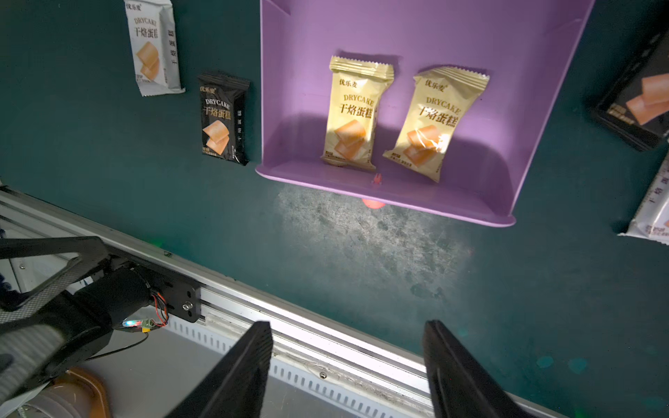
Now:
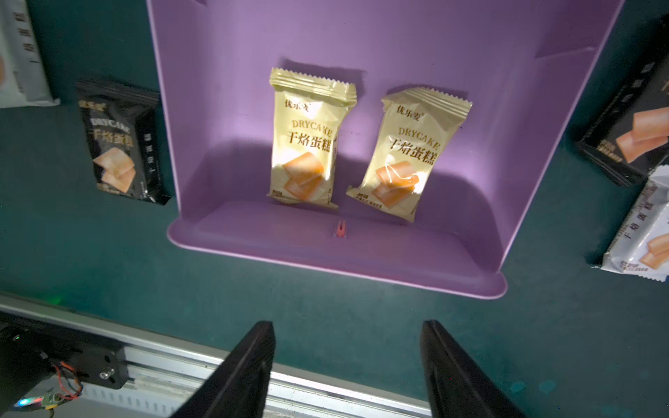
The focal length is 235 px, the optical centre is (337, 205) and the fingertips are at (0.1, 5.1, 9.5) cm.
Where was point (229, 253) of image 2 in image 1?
[297, 182]
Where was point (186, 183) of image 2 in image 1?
[267, 140]
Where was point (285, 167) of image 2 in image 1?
[336, 132]
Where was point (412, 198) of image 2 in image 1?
[437, 157]
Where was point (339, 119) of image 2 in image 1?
[379, 92]
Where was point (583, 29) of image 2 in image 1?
[574, 5]
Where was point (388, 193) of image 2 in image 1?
[417, 153]
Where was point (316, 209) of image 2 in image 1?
[358, 169]
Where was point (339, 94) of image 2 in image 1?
[381, 73]
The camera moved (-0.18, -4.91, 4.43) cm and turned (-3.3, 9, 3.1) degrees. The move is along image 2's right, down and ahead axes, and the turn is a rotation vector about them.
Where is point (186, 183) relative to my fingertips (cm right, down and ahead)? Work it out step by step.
Match in image 1: (267, 140)
Lens distortion: small, but non-square pixels can throw off triangulation
Estimated depth ~ 14.4 cm
Right of the camera = (x - centre x) * depth / focal length = (186 - 337) * 14.4 / 235 = -9.3 cm
Down from the camera = (y - centre y) * depth / focal length = (183 - 205) * 14.4 / 235 = -1.3 cm
From the fingertips = (right, down, depth) - fingertips = (-9.3, -1.3, 14.4) - (0.1, 5.1, 9.5) = (-9.4, -6.4, 4.9) cm
Is that point where the fingertips would close? no
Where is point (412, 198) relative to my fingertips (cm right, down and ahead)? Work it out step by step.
Match in image 1: (437, 157)
Lens distortion: small, but non-square pixels can throw off triangulation
Estimated depth ~ 16.2 cm
Right of the camera = (x - centre x) * depth / focal length = (412 - 337) * 16.2 / 235 = 5.2 cm
Down from the camera = (y - centre y) * depth / focal length = (198 - 205) * 16.2 / 235 = -0.5 cm
From the fingertips = (right, down, depth) - fingertips = (5.2, -0.5, 16.2) - (0.1, 5.1, 9.5) = (5.1, -5.6, 6.7) cm
Is that point where the fingertips would close? no
